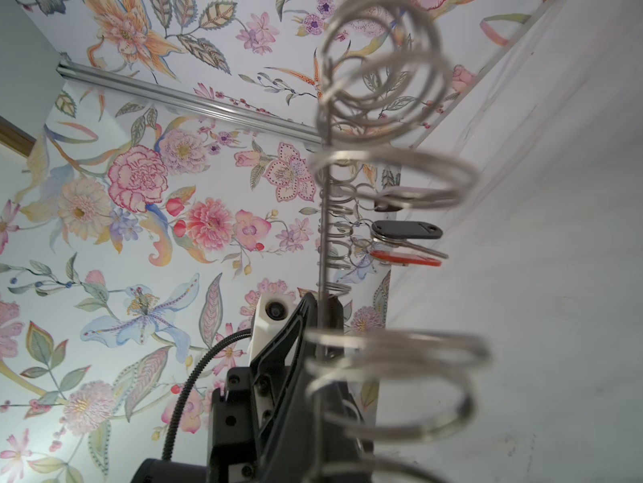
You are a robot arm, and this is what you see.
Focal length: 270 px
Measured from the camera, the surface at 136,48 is 602 mm away.
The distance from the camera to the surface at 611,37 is 269 mm.
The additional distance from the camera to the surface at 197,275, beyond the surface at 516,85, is 283 mm.
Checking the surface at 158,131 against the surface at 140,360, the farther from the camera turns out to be the surface at 158,131.
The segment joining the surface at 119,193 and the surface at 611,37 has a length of 897 mm.
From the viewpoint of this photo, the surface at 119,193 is 664 mm away.
